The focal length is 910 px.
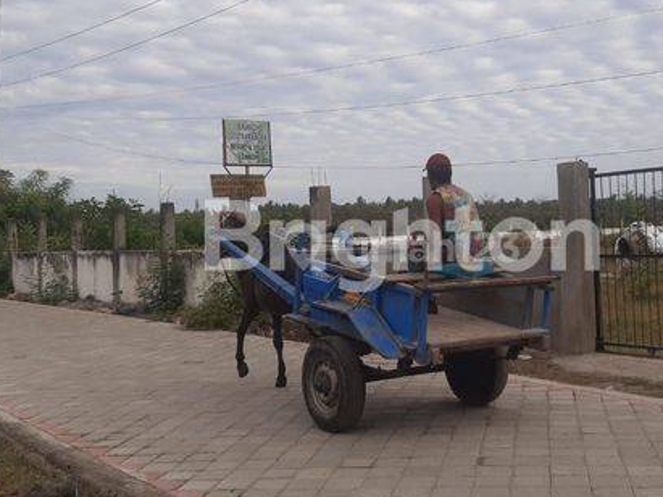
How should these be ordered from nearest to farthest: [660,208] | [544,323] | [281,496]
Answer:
[281,496], [544,323], [660,208]

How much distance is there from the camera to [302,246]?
7.14 m

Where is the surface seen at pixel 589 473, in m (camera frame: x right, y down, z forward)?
(1.45, 1.26, 4.99)

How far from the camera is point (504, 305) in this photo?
6.28m

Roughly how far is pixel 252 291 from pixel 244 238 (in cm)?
46

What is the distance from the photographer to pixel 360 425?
21.2ft

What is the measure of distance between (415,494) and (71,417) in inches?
142

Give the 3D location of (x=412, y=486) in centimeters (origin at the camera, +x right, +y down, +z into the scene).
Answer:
(44, 131, 495)

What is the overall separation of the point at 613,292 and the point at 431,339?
14.3 ft

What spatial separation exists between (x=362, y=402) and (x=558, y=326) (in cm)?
347

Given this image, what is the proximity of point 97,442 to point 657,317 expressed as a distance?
5576 millimetres

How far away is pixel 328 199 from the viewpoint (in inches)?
459

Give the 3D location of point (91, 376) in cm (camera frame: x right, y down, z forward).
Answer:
(-243, 130, 941)

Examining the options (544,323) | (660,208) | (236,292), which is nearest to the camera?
(544,323)

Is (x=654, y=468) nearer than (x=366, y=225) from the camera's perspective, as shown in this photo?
Yes

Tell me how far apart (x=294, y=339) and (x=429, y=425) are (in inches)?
201

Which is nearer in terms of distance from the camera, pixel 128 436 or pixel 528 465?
pixel 528 465

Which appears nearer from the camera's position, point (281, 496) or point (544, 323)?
point (281, 496)

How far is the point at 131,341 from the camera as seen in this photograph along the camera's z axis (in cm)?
1224

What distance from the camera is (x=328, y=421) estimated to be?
243 inches

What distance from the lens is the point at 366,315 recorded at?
597 cm

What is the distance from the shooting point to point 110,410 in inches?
297

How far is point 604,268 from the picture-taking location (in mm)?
8847
